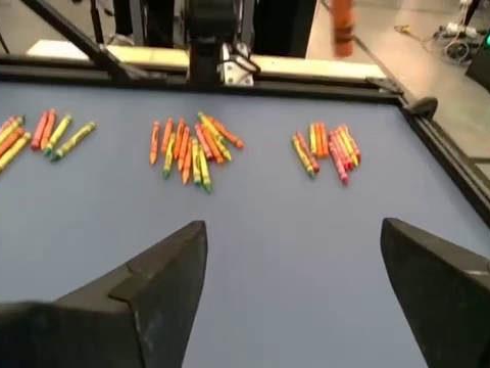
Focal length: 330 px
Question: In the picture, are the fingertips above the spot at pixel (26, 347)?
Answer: Yes.

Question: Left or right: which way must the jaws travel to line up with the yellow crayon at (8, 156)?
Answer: Left.

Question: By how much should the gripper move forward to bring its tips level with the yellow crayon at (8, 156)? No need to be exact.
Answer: 292 mm.

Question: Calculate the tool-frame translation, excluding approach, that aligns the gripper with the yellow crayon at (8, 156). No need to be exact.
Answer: 321 mm to the left, then 57 mm down.

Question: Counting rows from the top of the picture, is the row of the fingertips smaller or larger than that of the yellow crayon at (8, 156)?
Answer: Larger.

